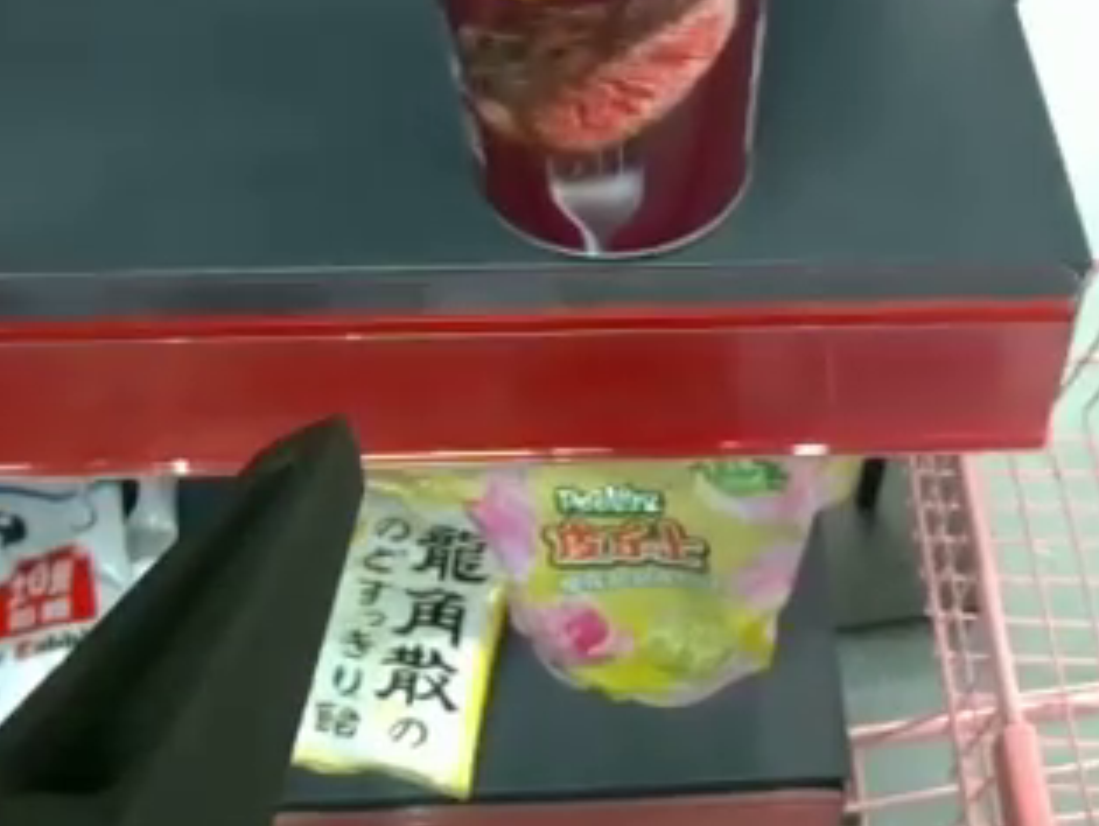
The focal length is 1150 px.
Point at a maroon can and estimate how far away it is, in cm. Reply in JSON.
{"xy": [603, 43], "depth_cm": 20.6}
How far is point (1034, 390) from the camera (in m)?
0.271
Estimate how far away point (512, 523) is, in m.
0.550
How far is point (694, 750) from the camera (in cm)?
63.6
